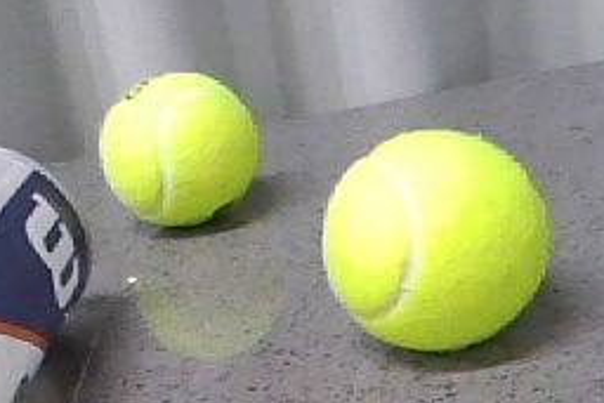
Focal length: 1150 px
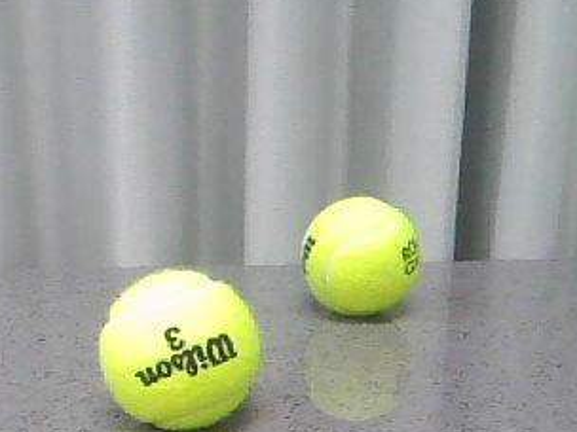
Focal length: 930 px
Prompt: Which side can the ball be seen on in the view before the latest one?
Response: Right

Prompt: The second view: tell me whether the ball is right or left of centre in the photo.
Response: Left

